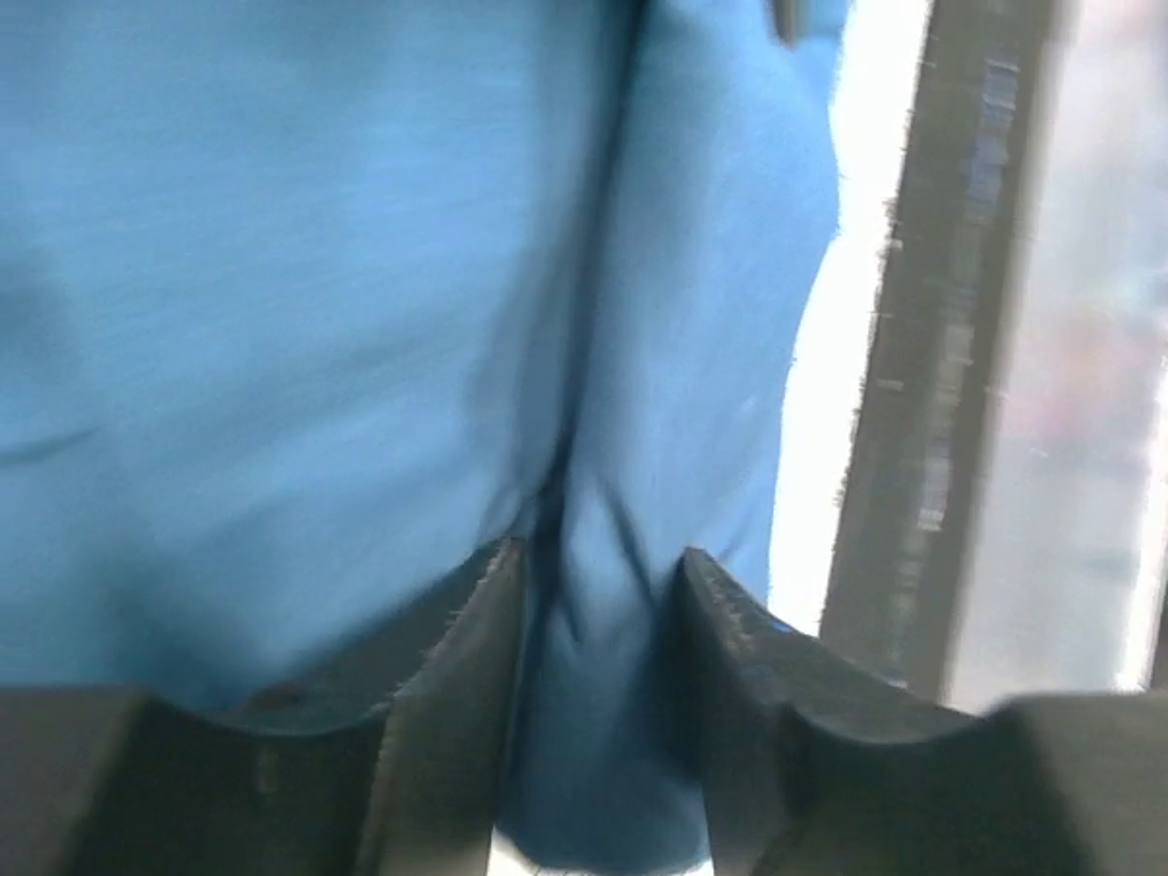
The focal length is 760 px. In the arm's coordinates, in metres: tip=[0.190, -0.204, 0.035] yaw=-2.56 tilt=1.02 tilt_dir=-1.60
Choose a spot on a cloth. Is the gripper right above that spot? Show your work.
Cloth: pixel (602, 639)
Where the gripper would land: (596, 562)
Offset right in the image ≈ -0.011 m
Offset up in the image ≈ -0.010 m
Image right, in the arm's axes = (cos(yaw), sin(yaw)) = (cos(-2.56), sin(-2.56)) = (-0.836, -0.549)
Image up, in the arm's axes = (-sin(yaw), cos(yaw)) = (0.549, -0.836)
Move = offset right × image right + offset up × image up = -0.011 × (-0.836, -0.549) + (-0.010) × (0.549, -0.836) = (0.004, 0.014) m
Target = tip + move = (0.190, -0.204) + (0.004, 0.014) = (0.194, -0.190) m
Distance to move = √(0.004² + 0.014²) = 0.015 m
Lined up (within 0.02 m)? 0.015 < 0.02, so yes
